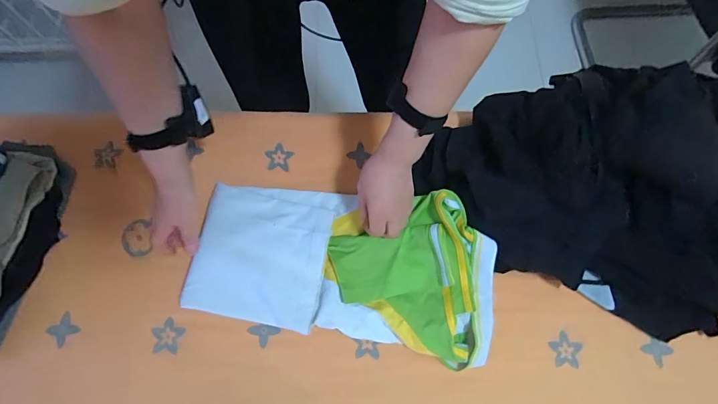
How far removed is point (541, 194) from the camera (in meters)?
0.56

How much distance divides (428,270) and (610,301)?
27.4cm

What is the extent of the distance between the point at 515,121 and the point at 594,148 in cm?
11.6

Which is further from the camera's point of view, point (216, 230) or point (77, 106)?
point (77, 106)

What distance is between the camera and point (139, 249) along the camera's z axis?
2.005 feet

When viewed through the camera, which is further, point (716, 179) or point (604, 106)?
point (604, 106)

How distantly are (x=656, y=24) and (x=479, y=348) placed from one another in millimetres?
1042

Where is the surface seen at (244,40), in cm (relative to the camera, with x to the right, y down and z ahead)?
(-18.0, -25.4, 60.7)

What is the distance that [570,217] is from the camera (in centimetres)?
55.4

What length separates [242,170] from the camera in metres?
0.67

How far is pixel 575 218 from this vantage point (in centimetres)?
55.4

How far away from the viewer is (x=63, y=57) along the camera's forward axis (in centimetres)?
117.4

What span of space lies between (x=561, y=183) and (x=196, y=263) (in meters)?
0.55

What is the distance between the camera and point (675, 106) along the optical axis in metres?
0.56

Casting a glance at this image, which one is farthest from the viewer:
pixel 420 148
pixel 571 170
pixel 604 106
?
pixel 604 106

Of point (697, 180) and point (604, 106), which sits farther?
point (604, 106)

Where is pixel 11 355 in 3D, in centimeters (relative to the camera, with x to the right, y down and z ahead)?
(-51.0, 22.5, 56.7)

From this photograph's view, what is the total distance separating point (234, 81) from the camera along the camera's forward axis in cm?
66.6

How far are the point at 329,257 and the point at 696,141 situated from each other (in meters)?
0.55

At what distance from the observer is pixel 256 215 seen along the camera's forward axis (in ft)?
2.01

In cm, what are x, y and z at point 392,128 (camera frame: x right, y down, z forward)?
(4.2, -9.2, 48.1)

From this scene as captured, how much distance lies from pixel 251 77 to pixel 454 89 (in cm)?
37.8

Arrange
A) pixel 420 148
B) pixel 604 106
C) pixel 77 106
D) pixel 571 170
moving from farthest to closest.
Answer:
1. pixel 77 106
2. pixel 604 106
3. pixel 571 170
4. pixel 420 148
